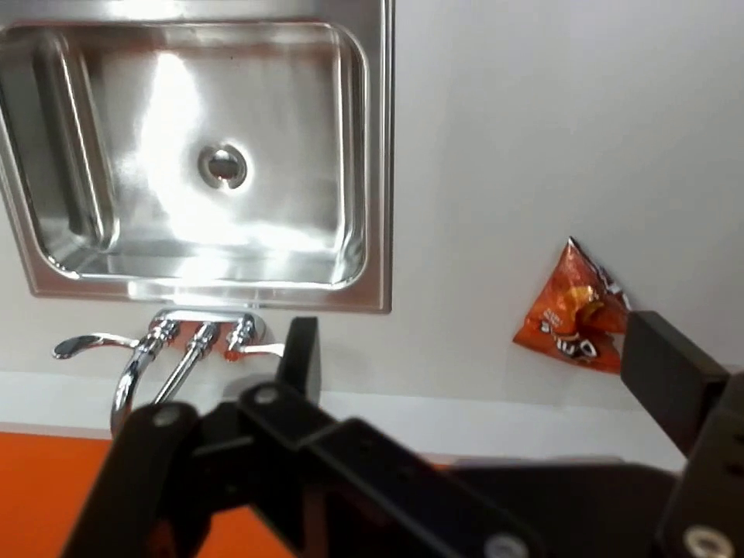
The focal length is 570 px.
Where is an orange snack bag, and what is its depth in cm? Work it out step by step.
Location: (573, 313)
Edge pixels: (562, 360), (609, 276)
Size in the image = √((609 − 562)² + (360 − 276)²) = 96 px
Actual size ≈ 11.0 cm
Depth = focal length × actual size / size in the image = 570 × 11.0 / 96 = 65.3 cm
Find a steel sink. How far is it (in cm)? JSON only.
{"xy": [380, 194], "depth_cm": 64.5}
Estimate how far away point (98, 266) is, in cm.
75.2
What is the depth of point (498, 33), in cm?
56.1
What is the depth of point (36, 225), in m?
0.711
